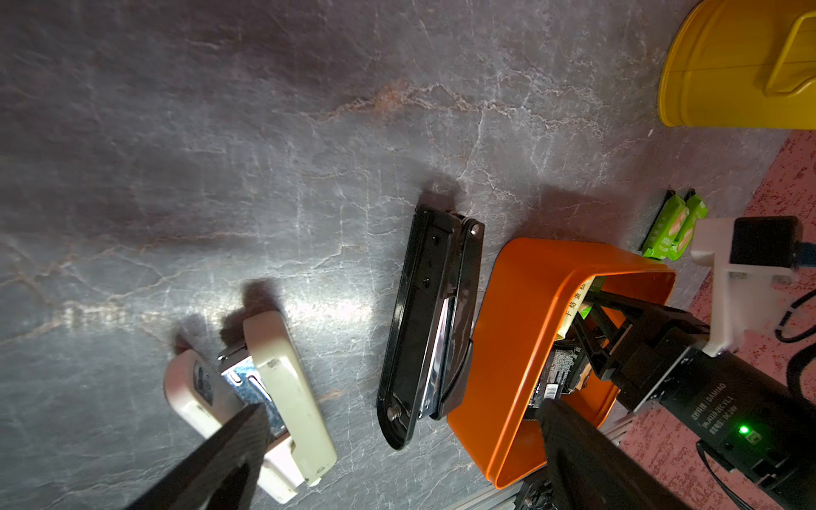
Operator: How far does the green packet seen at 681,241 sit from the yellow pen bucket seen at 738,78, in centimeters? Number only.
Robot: 22.1
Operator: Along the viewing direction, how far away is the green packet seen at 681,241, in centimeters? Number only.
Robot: 36.5
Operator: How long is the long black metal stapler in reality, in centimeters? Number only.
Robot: 12.9
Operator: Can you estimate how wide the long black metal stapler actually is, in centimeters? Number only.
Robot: 5.6
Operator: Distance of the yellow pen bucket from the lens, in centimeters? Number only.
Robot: 20.6
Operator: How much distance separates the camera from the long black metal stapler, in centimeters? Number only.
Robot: 17.1
